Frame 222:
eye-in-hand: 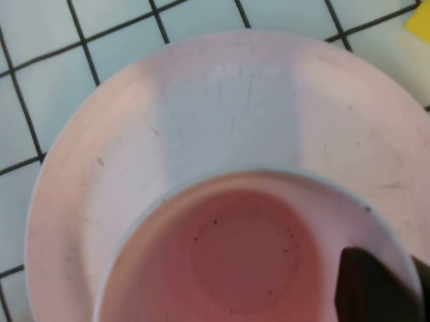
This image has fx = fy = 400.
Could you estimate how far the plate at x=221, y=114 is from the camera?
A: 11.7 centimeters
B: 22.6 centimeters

B

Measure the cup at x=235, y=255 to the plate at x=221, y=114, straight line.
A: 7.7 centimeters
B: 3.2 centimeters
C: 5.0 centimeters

A

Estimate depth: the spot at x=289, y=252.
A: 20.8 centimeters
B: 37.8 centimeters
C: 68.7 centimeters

A

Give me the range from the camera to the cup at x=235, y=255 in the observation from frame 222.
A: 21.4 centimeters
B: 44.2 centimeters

A

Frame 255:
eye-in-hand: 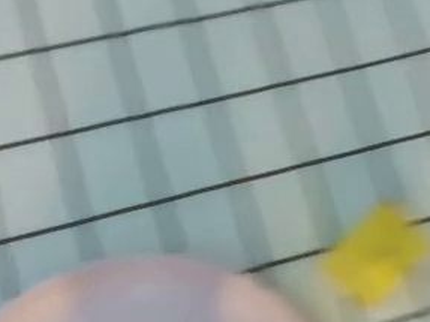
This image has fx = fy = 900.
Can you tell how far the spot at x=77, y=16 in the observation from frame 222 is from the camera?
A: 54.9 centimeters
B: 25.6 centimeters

B

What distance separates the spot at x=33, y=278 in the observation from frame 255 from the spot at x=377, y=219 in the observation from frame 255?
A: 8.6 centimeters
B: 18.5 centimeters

B

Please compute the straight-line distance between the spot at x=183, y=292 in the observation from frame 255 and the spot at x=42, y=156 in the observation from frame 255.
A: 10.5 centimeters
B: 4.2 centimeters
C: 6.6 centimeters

A

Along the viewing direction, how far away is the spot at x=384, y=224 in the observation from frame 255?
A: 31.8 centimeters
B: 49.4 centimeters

B

